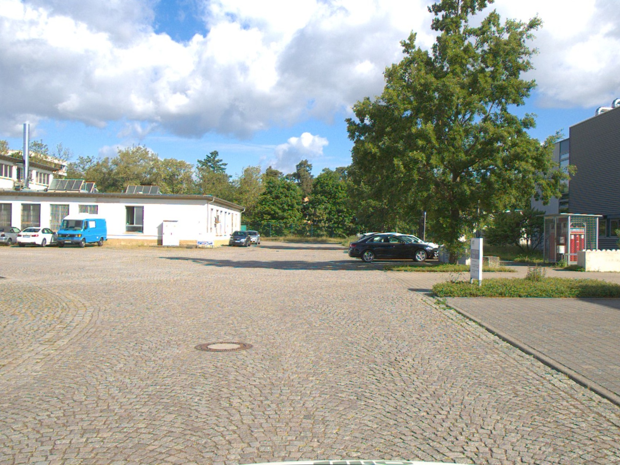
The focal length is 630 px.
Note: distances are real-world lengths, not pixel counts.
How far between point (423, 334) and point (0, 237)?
1772 inches

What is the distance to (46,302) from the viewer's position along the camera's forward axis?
1440cm

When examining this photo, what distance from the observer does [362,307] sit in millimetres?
13279

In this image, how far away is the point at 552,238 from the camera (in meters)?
29.6

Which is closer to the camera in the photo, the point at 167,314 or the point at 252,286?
the point at 167,314

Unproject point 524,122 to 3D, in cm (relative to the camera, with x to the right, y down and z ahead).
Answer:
(910, -445, 2623)

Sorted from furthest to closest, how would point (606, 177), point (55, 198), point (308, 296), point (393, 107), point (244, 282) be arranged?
point (55, 198), point (606, 177), point (393, 107), point (244, 282), point (308, 296)

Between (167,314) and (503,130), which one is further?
(503,130)

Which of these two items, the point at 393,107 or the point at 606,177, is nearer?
the point at 393,107

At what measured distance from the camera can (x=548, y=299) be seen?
14.6m

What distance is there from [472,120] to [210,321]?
16045mm

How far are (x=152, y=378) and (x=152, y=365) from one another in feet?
2.44

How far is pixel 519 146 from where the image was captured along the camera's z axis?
84.2ft

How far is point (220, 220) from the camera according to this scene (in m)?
58.0

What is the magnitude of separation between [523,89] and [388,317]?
15.9 m

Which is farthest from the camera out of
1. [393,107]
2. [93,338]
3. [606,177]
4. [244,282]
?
[606,177]

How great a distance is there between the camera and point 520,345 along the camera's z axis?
28.6 feet

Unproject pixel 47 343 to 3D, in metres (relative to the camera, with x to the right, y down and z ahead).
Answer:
(-3.72, 1.49, 8.99)

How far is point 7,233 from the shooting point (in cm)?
4814

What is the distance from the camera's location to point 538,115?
26241mm

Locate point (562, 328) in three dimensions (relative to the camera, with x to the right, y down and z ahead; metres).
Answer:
(4.14, 1.50, 10.13)

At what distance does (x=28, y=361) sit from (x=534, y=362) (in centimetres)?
618

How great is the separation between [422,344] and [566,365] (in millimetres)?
2095
